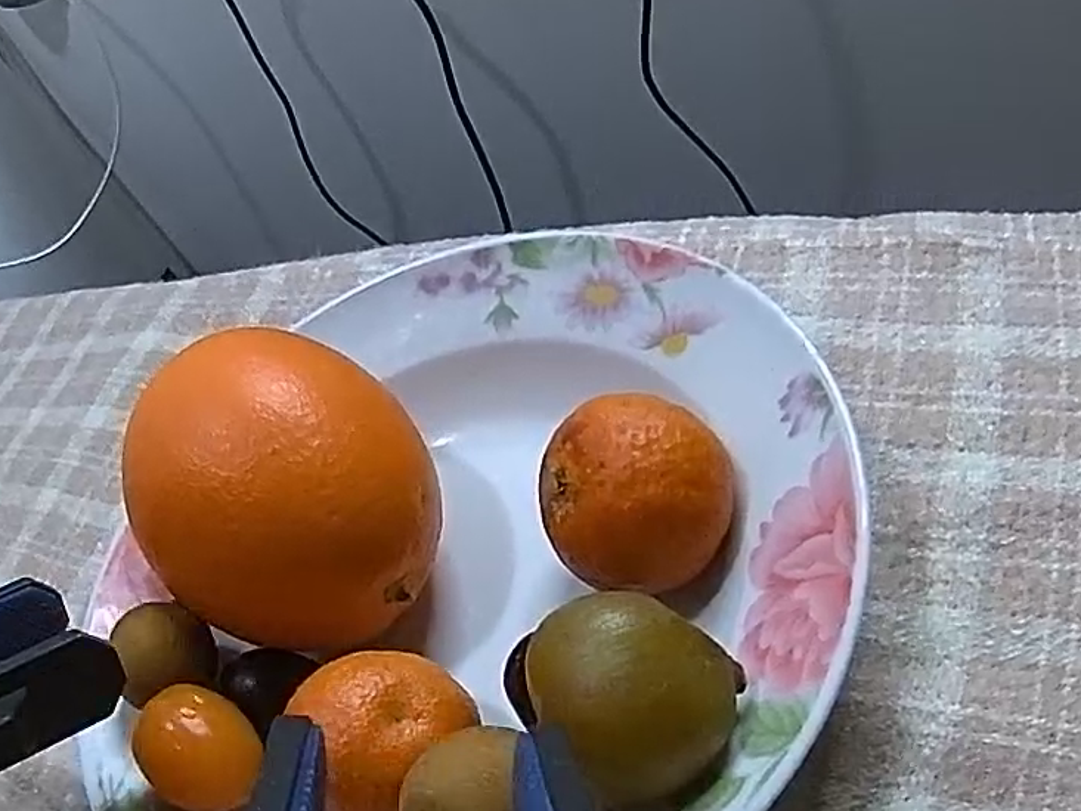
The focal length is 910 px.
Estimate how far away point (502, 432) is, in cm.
22.3
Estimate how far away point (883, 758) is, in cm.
14.5
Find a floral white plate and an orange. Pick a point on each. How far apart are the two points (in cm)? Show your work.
Floral white plate: at (489, 341), depth ~ 22.6 cm
Orange: at (284, 501), depth ~ 17.1 cm
Offset across the image ~ 6.0 cm
Depth offset = 22.6 - 17.1 = 5.5 cm
Distance = sqrt(offset across the image**2 + depth offset**2) = sqrt(6.0**2 + 5.5**2) = 8.1 cm
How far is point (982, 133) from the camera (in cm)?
33.1
